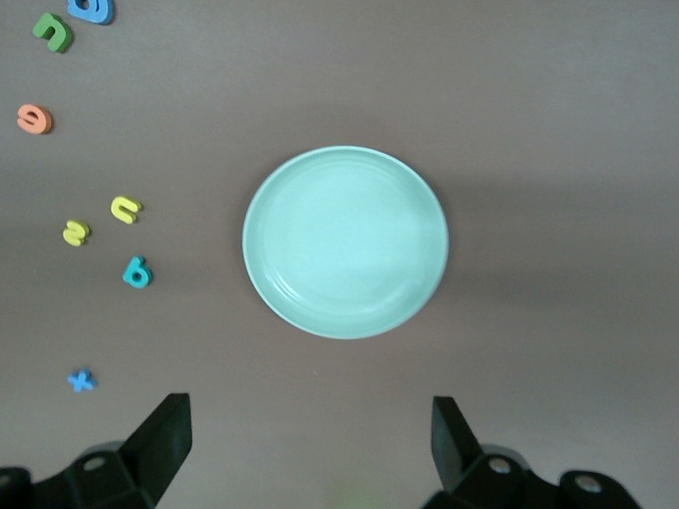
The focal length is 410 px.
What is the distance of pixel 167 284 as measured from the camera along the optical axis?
44.6 cm

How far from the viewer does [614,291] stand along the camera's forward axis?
17.35 inches

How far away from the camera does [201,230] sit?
42.3 centimetres

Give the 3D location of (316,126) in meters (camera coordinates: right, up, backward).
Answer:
(-0.024, 0.122, -0.386)

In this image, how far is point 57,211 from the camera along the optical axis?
0.418m

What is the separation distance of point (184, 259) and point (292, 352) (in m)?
0.159

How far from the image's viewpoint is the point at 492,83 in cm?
37.1

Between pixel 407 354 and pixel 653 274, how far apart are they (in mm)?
275

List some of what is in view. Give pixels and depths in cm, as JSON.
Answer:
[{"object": "green plate", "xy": [346, 242], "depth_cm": 42.1}]

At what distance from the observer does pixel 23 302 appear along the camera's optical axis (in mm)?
456

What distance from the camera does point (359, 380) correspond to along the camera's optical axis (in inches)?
19.12

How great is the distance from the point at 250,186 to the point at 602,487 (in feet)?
1.208

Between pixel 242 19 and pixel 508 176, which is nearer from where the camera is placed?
pixel 242 19

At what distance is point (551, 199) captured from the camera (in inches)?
16.05

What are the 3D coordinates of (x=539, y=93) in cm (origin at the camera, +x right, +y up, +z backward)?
(18.1, 14.9, -37.4)

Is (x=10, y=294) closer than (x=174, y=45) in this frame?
No

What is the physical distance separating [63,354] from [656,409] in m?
0.714

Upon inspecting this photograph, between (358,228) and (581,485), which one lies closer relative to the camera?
(581,485)
